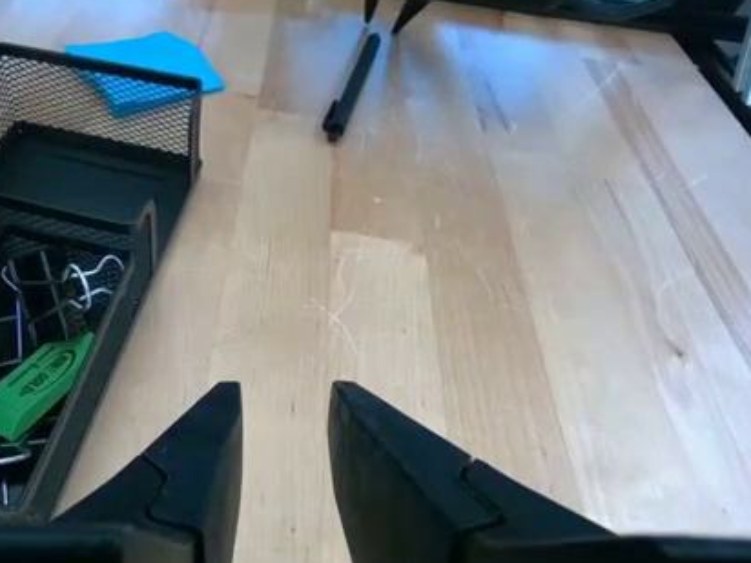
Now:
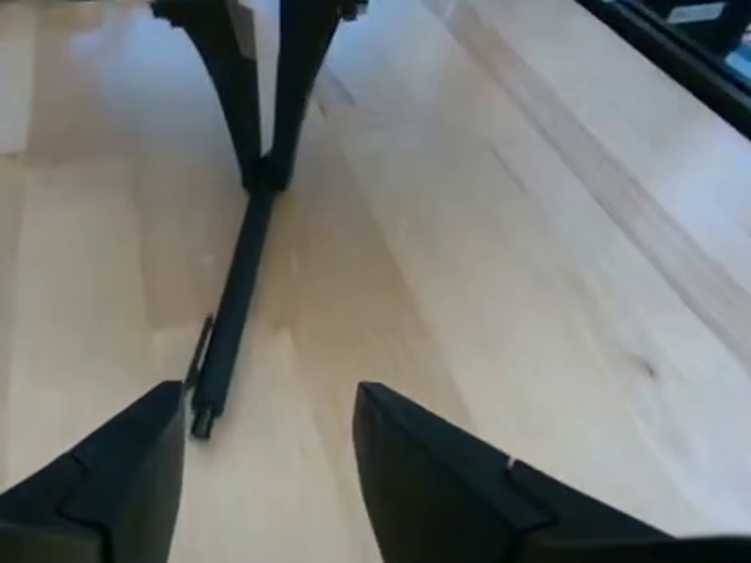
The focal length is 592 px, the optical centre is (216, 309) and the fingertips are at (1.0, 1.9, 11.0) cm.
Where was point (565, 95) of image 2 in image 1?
[684, 168]
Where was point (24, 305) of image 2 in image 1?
[247, 192]
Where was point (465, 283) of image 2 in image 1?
[561, 267]
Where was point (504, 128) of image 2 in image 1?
[622, 175]
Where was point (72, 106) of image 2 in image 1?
[295, 74]
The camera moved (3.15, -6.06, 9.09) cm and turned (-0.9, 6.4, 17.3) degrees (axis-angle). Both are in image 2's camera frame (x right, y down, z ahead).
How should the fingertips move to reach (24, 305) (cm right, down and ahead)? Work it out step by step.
Match in image 1: (247, 192)
Lens distortion: small
Without the rotation = (247, 192) rotated by (0.9, -6.4, -17.3) degrees = (144, 188)
Disparity in x = 144 − 24 = 120 px
Pixels from centre = 144 − 216 = -72 px
Depth = (focal length × move right − pixels from centre × move ahead) / disparity = (592 × 3.15 − (-72) × 9.09) / 120 = (1864.8 − (-654.48)) / 120 = 2519.28 / 120 = 21.0 cm
Right of the camera = (x − centre x) × depth / focal length = (24 − 216) × 21.0 / 592 = -6.8 cm
Down from the camera = (y − centre y) × depth / focal length = (305 − 309) × 21.0 / 592 = -0.1 cm
From the fingertips = (right, down, depth) − fingertips = (-6.8, -0.1, 21.0) − (1.0, 1.9, 11.0) = (-7.8, -2.0, 10.0) cm
If I closed now, would that point be between the fingertips? no
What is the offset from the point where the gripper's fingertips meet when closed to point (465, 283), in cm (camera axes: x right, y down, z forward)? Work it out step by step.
Match in image 1: (561, 267)
Lens distortion: small
Without the rotation = (561, 267) rotated by (0.9, -6.4, -17.3) degrees = (452, 174)
Disparity in y = 174 − 283 = -109 px
Pixels from centre = 174 − 309 = -135 px
Depth = (focal length × move down − pixels from centre × move ahead) / disparity = (592 × (-6.06) − (-135) × 9.09) / (-109) = (-3587.52 − (-1227.15)) / (-109) = -2360.37 / (-109) = 21.7 cm
Right of the camera = (x − centre x) × depth / focal length = (465 − 216) × 21.7 / 592 = 9.1 cm
Down from the camera = (y − centre y) × depth / focal length = (283 − 309) × 21.7 / 592 = -1.0 cm
From the fingertips = (right, down, depth) − fingertips = (9.1, -1.0, 21.7) − (1.0, 1.9, 11.0) = (8.1, -2.9, 10.7) cm
If I closed now, would that point be between the fingertips? no
